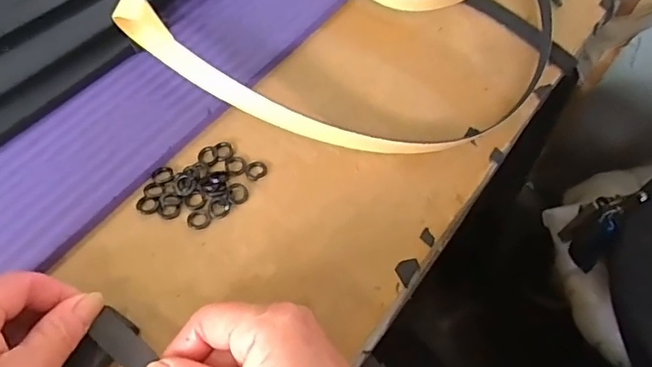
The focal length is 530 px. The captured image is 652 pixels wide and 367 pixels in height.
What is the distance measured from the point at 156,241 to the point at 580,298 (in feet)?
1.81

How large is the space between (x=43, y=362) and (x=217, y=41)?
23.5 centimetres

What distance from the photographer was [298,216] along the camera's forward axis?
0.991 feet

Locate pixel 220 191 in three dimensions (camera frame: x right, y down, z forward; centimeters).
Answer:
(-6.2, 0.5, 30.9)

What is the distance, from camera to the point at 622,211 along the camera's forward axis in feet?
1.94

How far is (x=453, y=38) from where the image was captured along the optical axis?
0.38m

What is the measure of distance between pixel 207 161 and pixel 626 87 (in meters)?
0.72

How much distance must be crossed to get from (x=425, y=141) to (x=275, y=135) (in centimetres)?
9.6

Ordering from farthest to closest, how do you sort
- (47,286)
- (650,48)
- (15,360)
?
1. (650,48)
2. (47,286)
3. (15,360)

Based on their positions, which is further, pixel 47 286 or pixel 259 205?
pixel 259 205

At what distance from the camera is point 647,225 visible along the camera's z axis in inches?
21.70

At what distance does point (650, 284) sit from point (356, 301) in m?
0.39

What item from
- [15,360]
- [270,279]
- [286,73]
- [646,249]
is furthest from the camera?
[646,249]

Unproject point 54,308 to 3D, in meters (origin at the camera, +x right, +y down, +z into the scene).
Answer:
(-0.130, 0.060, 0.251)

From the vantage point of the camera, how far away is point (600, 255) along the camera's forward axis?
0.64 meters

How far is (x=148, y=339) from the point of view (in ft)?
0.89

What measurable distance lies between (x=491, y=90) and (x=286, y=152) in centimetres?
14.7

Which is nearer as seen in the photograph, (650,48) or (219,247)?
(219,247)

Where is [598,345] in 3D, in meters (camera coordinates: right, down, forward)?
(0.329, 0.195, 0.644)

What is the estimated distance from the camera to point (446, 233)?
1.079 feet

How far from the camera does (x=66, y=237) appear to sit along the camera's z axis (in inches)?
11.63

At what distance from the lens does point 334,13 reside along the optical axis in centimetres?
39.5

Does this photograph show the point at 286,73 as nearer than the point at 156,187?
No
